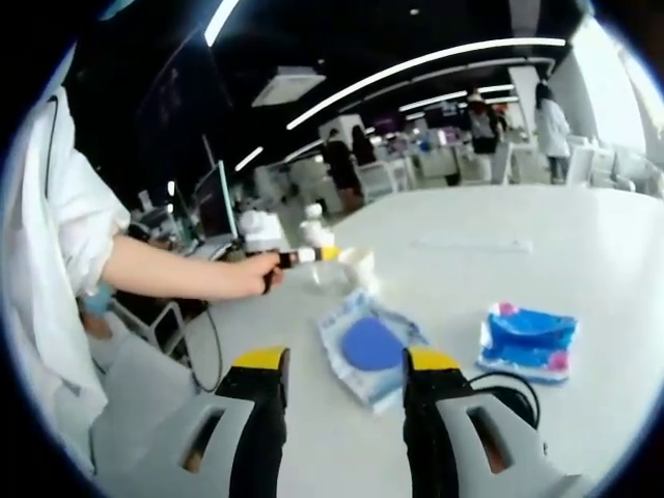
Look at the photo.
As for the spot at pixel (380, 123) and the spot at pixel (316, 386), the farther away is the spot at pixel (380, 123).
A straight line from the spot at pixel (316, 386) to the spot at pixel (254, 148) would be 500 cm long.
From the lens, the spot at pixel (324, 329) is about 35 cm away.
Seen from the camera, the spot at pixel (254, 148) lies further off than the spot at pixel (291, 299) by about 367 cm.
From the spot at pixel (359, 436) to the spot at pixel (380, 123) it is 383 cm.
Seen from the camera, of the spot at pixel (359, 436) and the spot at pixel (434, 91) the further one is the spot at pixel (434, 91).
The estimated distance from the spot at pixel (324, 329) to the spot at pixel (291, 299) is 17 cm.
